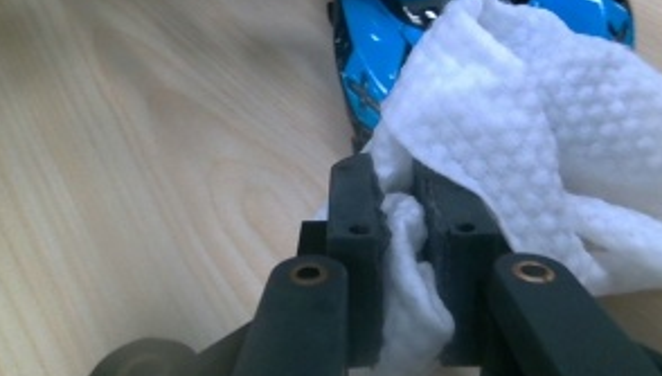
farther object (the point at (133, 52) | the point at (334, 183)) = The point at (133, 52)
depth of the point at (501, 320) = 6.1 cm
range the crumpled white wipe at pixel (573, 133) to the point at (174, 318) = 9.5 cm
